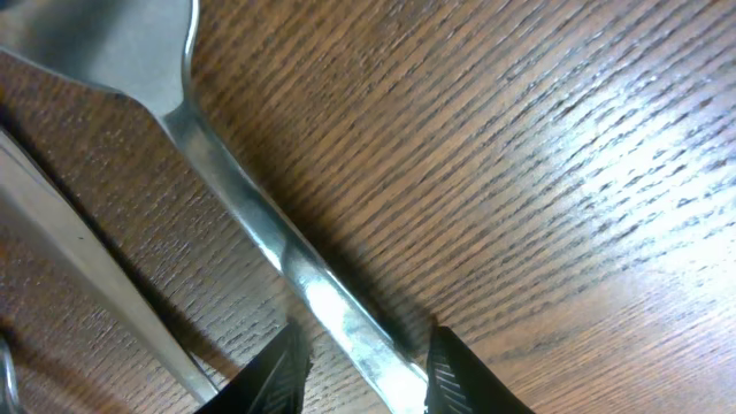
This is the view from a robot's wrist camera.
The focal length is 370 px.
lens-to-spot at pixel (672,30) distance	64 mm.
viewer distance to the spot at pixel (519,137)	72 mm.
estimated depth of the spot at pixel (73,123)	70 mm.
